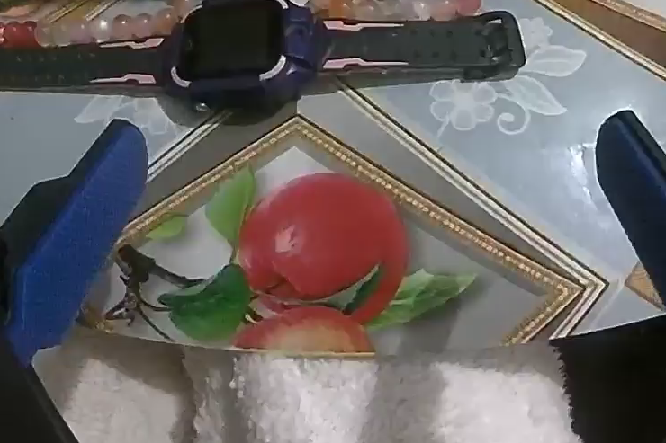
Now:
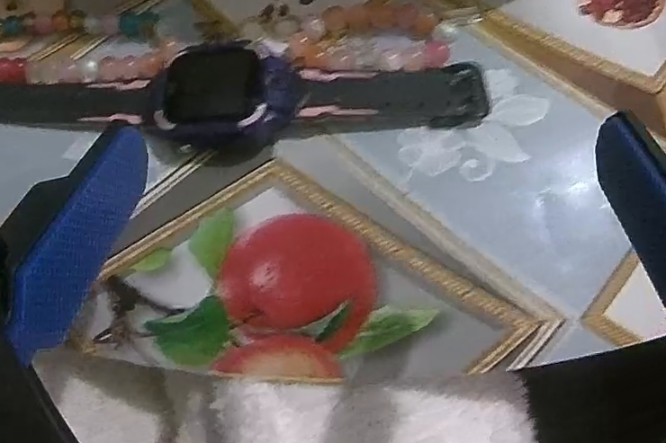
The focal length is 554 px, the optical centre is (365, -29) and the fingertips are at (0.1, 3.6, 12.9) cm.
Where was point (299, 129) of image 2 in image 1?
[324, 83]
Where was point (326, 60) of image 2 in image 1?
[351, 11]
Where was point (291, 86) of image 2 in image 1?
[314, 38]
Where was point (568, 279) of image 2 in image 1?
[610, 240]
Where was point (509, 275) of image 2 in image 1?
[548, 236]
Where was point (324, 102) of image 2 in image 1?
[349, 54]
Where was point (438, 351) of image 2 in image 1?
[476, 319]
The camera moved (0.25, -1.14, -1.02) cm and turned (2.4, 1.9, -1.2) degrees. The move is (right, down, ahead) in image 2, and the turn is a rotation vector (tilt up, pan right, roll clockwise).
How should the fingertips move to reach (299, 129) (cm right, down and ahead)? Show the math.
Same point in image 1: (324, 83)
Lens distortion: too large to triangulate
Estimated depth ≈ 19.8 cm
Right of the camera ≈ -2.4 cm
Down from the camera ≈ 5.9 cm
From the fingertips = (right, down, depth) - fingertips = (-2.4, 5.9, 19.8) - (0.1, 3.6, 12.9) = (-2.5, 2.3, 6.9) cm
If I closed now, would that point be between the fingertips? no
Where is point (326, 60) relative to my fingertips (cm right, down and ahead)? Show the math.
Same point in image 1: (351, 11)
Lens distortion: small
Without the rotation = (351, 11) rotated by (-2.4, -1.9, 1.2) degrees = (331, 34)
Shift in y = 34 - 60 = -26 px
Pixels from centre = 34 - (-29) = 63 px
Depth = (focal length × move down - pixels from centre × move ahead) / shift = (554 × (-1.14) - 63 × (-1.02)) / (-26) = (-631.56 - (-64.26)) / (-26) = -567.3 / (-26) = 21.8 cm
Right of the camera = (x - centre x) × depth / focal length = (326 - 365) × 21.8 / 554 = -1.5 cm
Down from the camera = (y - centre y) × depth / focal length = (60 - (-29)) × 21.8 / 554 = 3.5 cm
From the fingertips = (right, down, depth) - fingertips = (-1.5, 3.5, 21.8) - (0.1, 3.6, 12.9) = (-1.6, -0.1, 8.9) cm
If I closed now, would that point be between the fingertips? no
